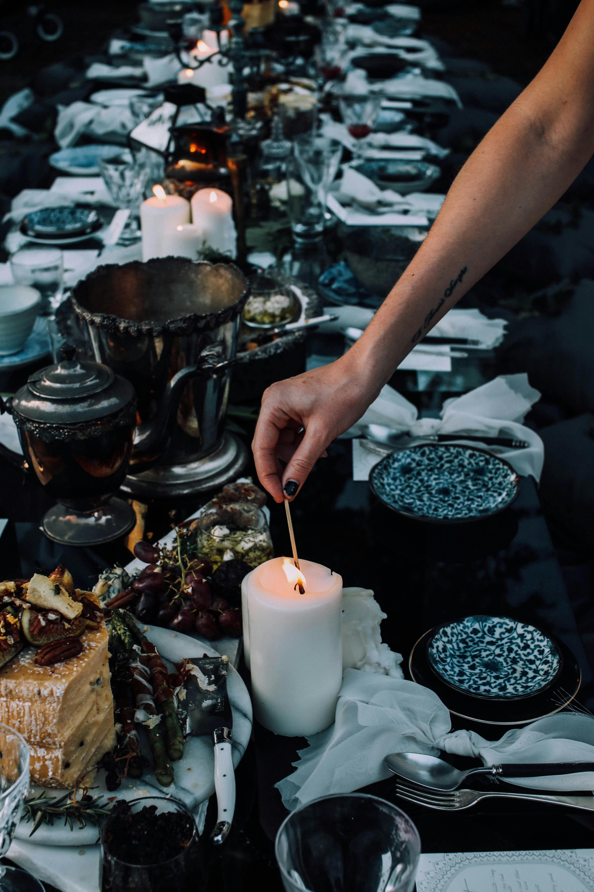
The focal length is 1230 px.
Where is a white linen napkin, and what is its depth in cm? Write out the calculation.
Pixel: (470, 418)
Endpoints: (367, 409), (536, 433)
Span in the image = √((536 - 367)² + (433 - 409)²) = 171 px
True span ≈ 22.0 cm
Depth = focal length · true span / span in the image = 1230 · 22.0 / 171 = 158.2 cm
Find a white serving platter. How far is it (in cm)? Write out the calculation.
Pixel: (187, 766)
Endpoints: (69, 845), (239, 673)
Span in the image = √((239 - 69)² + (845 - 673)²) = 242 px
True span ≈ 20.0 cm
Depth = focal length · true span / span in the image = 1230 · 20.0 / 242 = 101.7 cm
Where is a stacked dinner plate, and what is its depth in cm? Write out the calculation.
Pixel: (496, 669)
Endpoints: (411, 655), (578, 683)
Span in the image = √((578 - 411)² + (683 - 655)²) = 169 px
True span ≈ 15.8 cm
Depth = focal length · true span / span in the image = 1230 · 15.8 / 169 = 115.0 cm
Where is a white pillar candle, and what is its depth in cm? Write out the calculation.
Pixel: (293, 645)
Endpoints: (286, 557), (298, 736)
Span in the image = √((298 - 286)² + (736 - 557)²) = 179 px
True span ≈ 15.5 cm
Depth = focal length · true span / span in the image = 1230 · 15.5 / 179 = 106.5 cm
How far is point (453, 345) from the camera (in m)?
1.827
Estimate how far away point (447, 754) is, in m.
1.072
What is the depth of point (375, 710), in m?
1.068
